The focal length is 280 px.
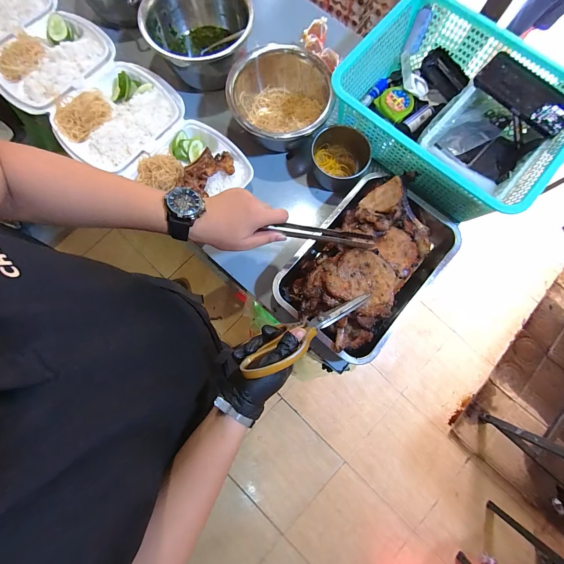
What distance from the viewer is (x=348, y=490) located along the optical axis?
1238 millimetres

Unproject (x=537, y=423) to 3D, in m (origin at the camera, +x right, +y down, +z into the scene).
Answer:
(1.124, 0.623, 1.219)

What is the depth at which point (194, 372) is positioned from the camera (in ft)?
1.18

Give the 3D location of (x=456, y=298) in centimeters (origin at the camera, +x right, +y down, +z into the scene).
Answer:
(84.2, 8.0, 133.9)

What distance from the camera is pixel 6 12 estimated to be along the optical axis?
1.879 feet

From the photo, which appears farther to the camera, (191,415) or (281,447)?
(281,447)

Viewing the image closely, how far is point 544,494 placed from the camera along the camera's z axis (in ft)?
4.06

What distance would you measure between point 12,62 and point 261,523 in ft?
5.42

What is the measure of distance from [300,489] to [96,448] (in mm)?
1343

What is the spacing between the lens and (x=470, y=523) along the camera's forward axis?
1213 mm

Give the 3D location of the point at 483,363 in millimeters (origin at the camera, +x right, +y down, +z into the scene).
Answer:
(952, 383, 1312)

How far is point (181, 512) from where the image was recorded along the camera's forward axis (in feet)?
0.99

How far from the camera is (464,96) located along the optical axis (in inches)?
19.71

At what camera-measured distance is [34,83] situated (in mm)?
535

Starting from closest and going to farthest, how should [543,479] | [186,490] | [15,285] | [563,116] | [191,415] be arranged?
[15,285] → [186,490] → [191,415] → [563,116] → [543,479]

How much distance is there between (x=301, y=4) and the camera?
0.65 metres

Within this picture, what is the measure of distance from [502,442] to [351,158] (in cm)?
139.9

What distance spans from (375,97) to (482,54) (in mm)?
206

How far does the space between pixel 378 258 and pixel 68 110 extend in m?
0.64

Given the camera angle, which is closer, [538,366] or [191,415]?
[191,415]

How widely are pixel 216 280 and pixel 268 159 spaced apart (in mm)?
876

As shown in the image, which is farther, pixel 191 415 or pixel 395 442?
pixel 395 442

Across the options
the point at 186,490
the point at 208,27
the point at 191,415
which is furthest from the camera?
the point at 208,27
